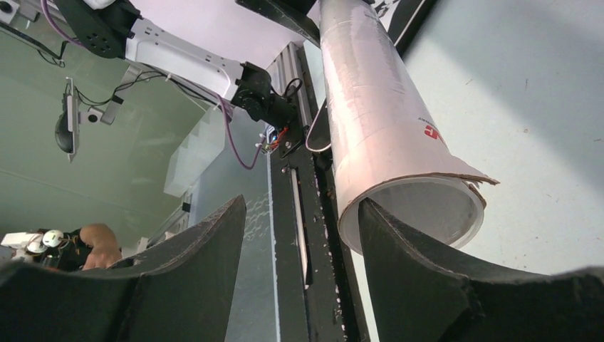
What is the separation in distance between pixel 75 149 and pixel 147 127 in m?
0.735

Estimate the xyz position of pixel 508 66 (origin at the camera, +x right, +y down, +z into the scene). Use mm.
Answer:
(240, -123, 356)

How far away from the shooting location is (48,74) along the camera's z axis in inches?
46.13

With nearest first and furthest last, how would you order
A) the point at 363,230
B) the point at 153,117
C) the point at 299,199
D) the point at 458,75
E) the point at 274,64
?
the point at 363,230 → the point at 458,75 → the point at 299,199 → the point at 274,64 → the point at 153,117

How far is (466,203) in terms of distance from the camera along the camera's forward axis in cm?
14.7

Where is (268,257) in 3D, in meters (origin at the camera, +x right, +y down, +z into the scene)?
(-0.065, 0.154, 0.549)

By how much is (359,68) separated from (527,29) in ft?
0.940

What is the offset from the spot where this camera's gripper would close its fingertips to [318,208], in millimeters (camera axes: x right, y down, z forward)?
(25, 44, 355)

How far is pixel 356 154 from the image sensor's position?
153mm

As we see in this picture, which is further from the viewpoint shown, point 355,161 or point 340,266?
point 340,266

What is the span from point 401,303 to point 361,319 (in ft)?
1.040

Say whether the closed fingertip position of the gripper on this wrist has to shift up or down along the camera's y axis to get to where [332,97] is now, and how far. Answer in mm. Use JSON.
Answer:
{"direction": "up", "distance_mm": 66}

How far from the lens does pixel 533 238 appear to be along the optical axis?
0.274 meters

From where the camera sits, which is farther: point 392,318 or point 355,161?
point 355,161

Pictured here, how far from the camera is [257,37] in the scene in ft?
2.821

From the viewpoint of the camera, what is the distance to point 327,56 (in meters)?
0.253

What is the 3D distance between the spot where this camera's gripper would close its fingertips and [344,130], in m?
0.052

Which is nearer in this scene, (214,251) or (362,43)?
(214,251)

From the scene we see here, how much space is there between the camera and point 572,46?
1.030ft

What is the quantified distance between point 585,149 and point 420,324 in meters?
0.303

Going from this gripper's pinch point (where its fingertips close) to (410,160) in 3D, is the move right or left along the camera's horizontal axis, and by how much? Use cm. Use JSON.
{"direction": "right", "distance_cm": 4.9}

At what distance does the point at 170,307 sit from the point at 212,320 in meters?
0.036

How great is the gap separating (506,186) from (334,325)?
259 millimetres

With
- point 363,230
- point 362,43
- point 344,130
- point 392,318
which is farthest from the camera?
point 362,43

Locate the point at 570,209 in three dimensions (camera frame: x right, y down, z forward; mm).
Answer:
(230, 33, 262)

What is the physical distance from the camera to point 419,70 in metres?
0.461

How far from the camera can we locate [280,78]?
0.825m
